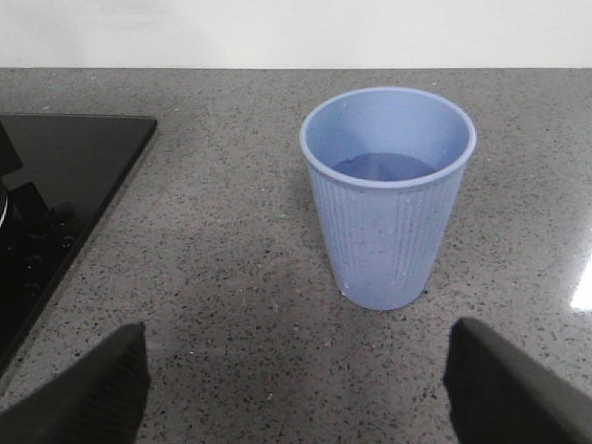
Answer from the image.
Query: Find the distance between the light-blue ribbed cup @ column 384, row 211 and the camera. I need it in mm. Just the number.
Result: 227
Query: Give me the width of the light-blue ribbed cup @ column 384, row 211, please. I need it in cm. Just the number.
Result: 7.2
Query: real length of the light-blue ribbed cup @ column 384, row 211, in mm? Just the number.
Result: 112
